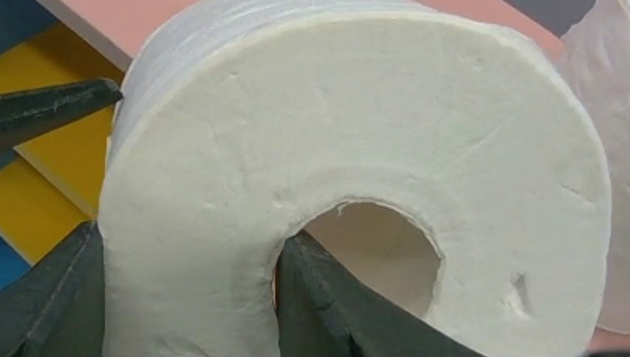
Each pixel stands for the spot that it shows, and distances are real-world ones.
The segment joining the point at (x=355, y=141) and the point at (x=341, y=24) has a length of 2 centimeters.
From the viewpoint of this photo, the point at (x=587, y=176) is 14 centimeters away.
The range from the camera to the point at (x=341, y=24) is 12 centimeters.
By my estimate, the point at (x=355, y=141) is 13 centimeters from the camera.
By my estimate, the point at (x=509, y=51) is 13 centimeters from the camera.
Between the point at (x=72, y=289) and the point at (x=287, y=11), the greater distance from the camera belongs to the point at (x=287, y=11).
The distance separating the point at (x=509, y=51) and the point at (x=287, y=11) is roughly 4 centimeters.
